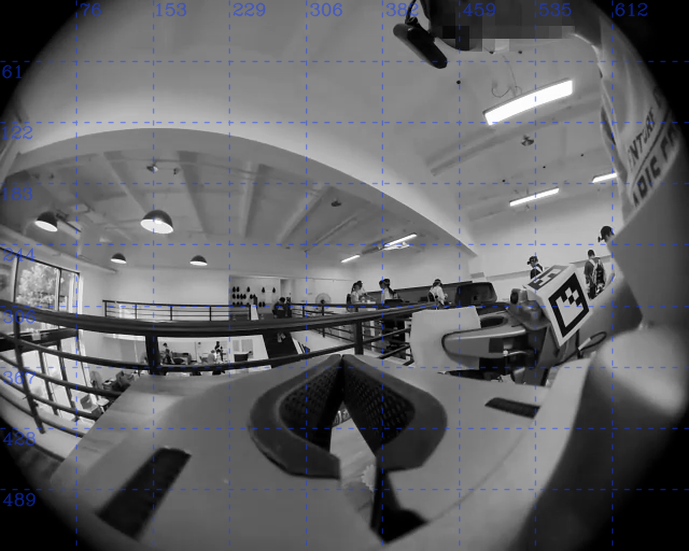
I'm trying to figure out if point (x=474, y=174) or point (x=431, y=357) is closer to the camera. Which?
Point (x=431, y=357), by the look of it.
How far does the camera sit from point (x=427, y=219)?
Roughly 2.02 m.
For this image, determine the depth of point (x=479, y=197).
I'd estimate 3.07 m.
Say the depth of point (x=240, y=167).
2.43 m.
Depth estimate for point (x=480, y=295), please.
Roughly 0.97 m from the viewpoint.
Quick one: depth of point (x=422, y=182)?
2.25 m, roughly.
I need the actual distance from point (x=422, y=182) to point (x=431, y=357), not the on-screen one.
approx 2.88 m
